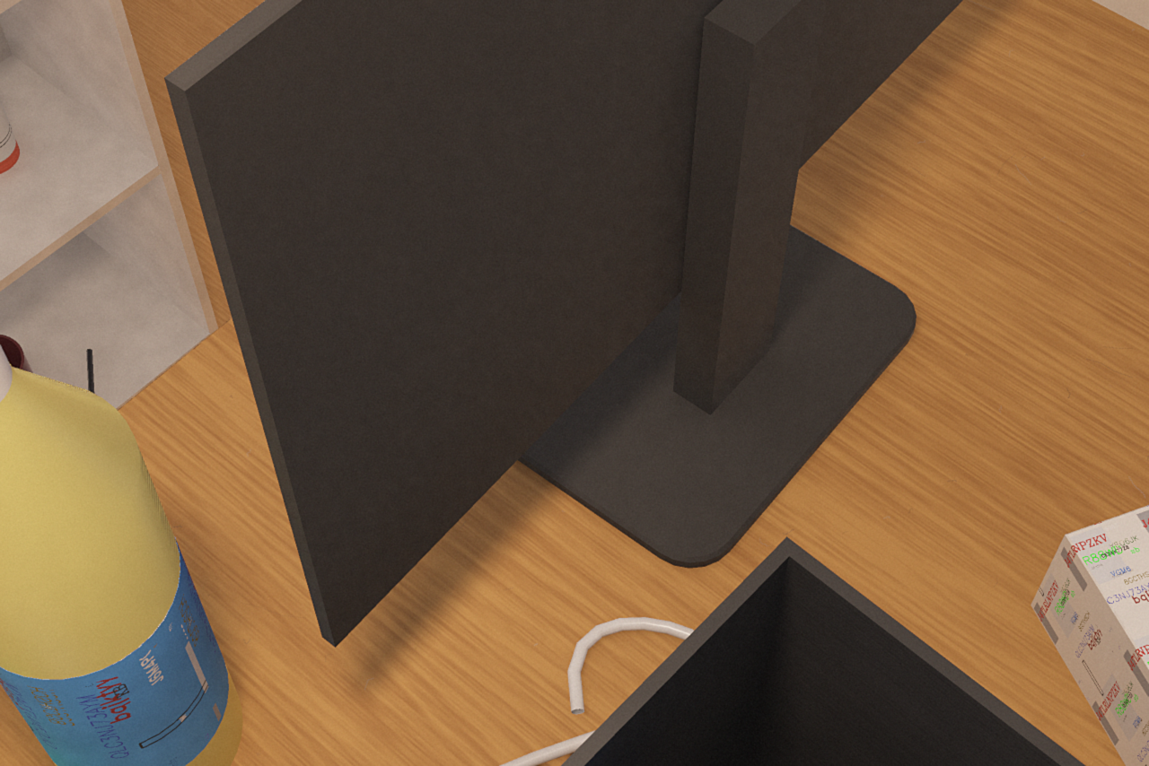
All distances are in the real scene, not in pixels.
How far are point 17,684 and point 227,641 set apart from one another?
0.572ft

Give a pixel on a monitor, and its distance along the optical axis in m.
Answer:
[530,253], 0.674 m

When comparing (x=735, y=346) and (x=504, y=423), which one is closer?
(x=504, y=423)

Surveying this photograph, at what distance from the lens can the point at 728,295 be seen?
81.6cm

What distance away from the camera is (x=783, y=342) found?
3.034ft

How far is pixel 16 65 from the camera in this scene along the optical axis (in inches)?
69.45

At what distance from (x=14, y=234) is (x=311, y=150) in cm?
121.7

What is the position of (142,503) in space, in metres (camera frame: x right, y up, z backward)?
(-0.160, -0.045, -0.622)

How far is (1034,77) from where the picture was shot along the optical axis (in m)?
1.053

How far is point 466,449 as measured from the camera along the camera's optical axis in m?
0.728

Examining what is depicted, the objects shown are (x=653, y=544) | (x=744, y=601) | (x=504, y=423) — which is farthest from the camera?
(x=653, y=544)

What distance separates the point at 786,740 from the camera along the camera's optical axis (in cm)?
72.1

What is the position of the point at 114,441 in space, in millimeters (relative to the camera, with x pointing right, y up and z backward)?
(-167, -21, -610)

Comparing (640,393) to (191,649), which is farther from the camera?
(640,393)

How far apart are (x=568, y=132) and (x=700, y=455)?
0.283m

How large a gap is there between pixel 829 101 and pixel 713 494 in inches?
8.33

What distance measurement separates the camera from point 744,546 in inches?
34.00

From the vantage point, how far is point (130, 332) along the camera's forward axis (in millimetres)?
1920
